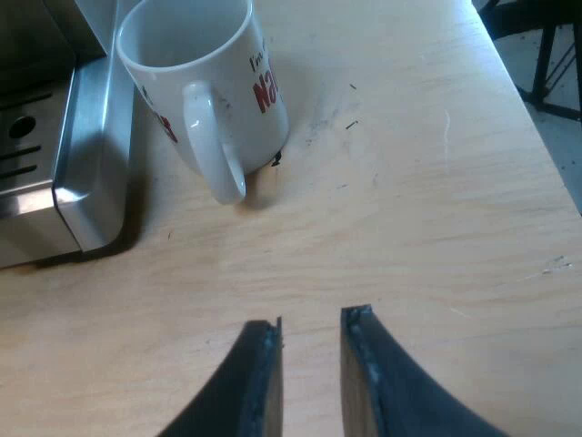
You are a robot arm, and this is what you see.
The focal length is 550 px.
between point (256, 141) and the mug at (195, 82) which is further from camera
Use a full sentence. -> Comparing how far point (256, 141) and the mug at (195, 82) are from the camera, the farther is point (256, 141).
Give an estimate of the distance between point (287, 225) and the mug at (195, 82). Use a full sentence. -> The vector from point (287, 225) to the mug at (195, 82) has a length of 9.9 centimeters.
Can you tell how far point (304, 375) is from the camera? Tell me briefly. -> Point (304, 375) is at a depth of 28.6 centimeters.
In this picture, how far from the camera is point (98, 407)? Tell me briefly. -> The camera is separated from point (98, 407) by 30.1 centimeters.
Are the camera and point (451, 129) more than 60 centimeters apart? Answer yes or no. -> no
